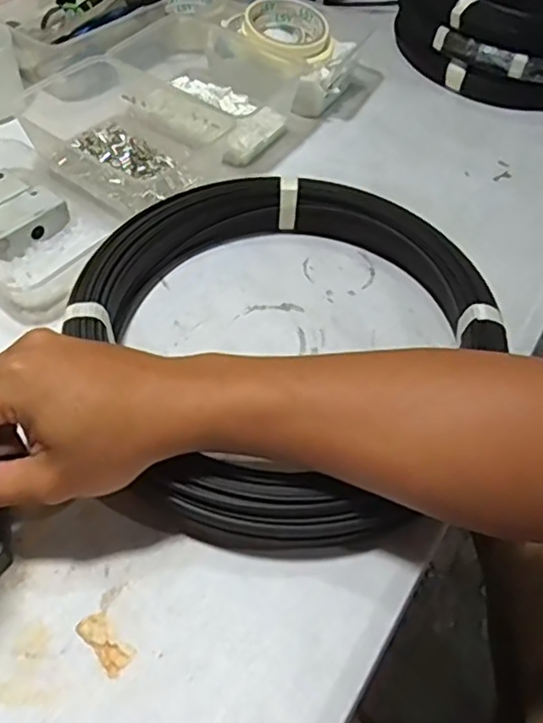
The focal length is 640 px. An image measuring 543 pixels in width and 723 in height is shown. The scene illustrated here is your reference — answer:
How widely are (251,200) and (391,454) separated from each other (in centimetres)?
27.7

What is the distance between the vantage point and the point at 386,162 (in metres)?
0.612

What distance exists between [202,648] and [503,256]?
15.09 inches

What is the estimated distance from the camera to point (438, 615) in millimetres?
1075

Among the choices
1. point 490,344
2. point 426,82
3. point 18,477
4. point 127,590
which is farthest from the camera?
point 426,82

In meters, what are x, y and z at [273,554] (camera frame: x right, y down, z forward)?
(0.002, 0.108, 0.382)

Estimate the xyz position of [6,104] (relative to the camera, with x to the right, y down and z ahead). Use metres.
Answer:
(-0.270, -0.263, 0.632)

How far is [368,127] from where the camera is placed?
0.644m

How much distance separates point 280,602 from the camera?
0.367m

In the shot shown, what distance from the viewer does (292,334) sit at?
1.594 feet

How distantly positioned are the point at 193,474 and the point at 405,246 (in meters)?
0.255

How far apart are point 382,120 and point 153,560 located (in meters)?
0.490

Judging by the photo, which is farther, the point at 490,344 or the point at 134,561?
the point at 490,344

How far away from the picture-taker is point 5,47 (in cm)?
59.9

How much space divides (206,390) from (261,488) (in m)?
0.065

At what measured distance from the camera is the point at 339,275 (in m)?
0.521

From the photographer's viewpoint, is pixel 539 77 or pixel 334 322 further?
pixel 539 77

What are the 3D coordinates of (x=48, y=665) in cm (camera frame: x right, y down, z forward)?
(-11.1, 15.0, 34.8)

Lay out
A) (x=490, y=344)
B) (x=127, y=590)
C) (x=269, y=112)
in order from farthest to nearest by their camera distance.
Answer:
1. (x=269, y=112)
2. (x=490, y=344)
3. (x=127, y=590)

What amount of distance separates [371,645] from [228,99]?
51.7 cm

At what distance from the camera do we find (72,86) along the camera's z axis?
640mm

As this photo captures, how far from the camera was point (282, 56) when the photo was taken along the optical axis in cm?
59.8

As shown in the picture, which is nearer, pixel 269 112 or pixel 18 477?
pixel 18 477
